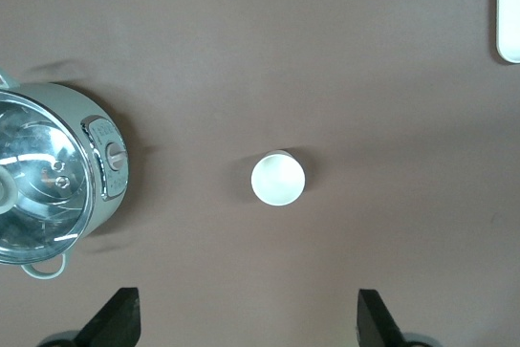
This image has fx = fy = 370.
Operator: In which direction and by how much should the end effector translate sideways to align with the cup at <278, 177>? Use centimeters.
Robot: 2.0 centimeters to the right
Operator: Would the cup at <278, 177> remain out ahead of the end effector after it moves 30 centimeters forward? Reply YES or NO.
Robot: YES
